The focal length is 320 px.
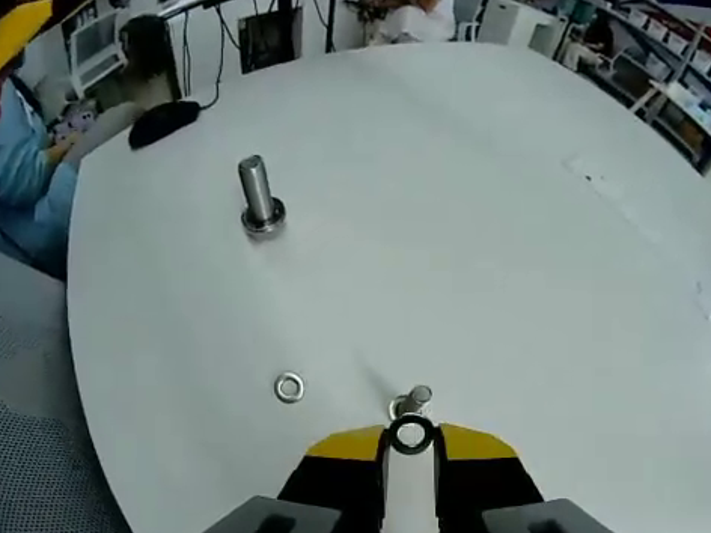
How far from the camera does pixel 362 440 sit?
0.093 metres

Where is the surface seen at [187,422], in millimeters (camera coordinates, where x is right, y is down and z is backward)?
(-114, 97, -169)

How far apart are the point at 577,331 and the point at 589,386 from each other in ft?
0.153

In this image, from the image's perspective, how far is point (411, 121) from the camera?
0.362 metres

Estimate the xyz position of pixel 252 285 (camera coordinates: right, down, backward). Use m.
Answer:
(-0.077, 0.013, -0.227)

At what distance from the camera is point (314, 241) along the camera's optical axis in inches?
9.86

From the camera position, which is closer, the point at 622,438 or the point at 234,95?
the point at 622,438

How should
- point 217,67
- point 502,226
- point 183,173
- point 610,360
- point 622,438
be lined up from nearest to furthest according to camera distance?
point 622,438 < point 610,360 < point 502,226 < point 183,173 < point 217,67

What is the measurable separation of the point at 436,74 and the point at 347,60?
0.159 meters

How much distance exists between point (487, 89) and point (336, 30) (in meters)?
1.931

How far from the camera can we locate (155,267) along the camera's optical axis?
236mm

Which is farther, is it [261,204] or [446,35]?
[446,35]

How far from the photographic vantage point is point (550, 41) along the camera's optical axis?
8.289 ft

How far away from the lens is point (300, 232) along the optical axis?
0.255m

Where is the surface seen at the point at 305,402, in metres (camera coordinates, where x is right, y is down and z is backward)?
(-0.033, 0.082, -0.181)

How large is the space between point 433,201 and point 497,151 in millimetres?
139

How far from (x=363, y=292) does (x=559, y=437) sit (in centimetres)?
17.5

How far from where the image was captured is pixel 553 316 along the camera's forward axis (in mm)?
214

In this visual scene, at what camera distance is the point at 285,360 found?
0.196 m

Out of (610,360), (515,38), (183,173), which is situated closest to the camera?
(610,360)

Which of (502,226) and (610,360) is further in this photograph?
(502,226)

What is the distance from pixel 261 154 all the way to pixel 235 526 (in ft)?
1.084

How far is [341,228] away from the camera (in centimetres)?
25.9
